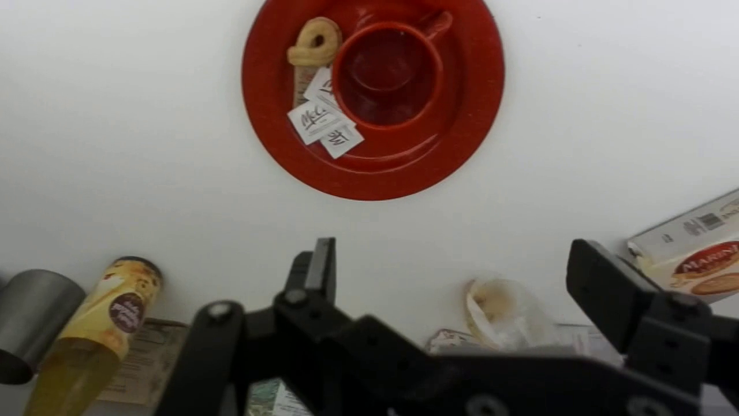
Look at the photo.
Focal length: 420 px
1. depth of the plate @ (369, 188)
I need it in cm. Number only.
50.3
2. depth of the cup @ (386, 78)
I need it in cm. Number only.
42.7
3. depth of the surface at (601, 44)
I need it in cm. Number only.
41.0
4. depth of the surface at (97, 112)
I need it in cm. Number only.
46.7
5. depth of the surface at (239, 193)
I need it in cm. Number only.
52.8
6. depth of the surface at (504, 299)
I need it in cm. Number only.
59.5
